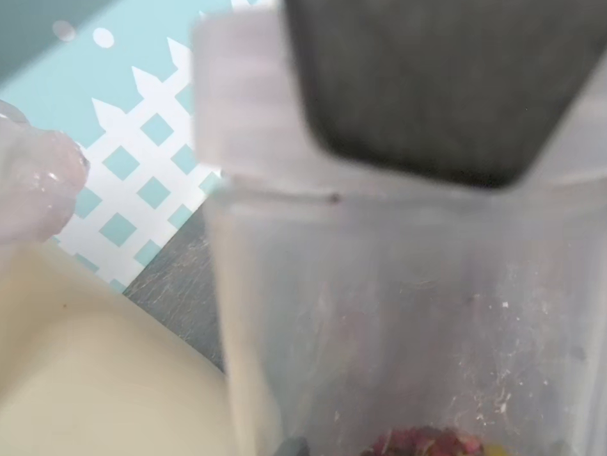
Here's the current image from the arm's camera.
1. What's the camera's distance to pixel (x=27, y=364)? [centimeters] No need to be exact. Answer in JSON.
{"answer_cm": 20}
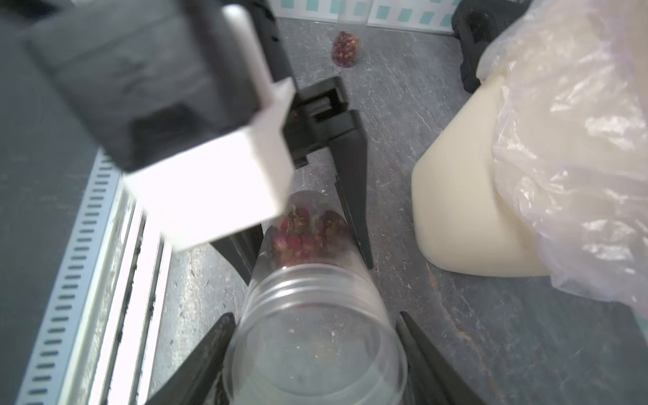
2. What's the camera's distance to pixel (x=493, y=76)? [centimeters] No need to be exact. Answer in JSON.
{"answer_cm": 22}
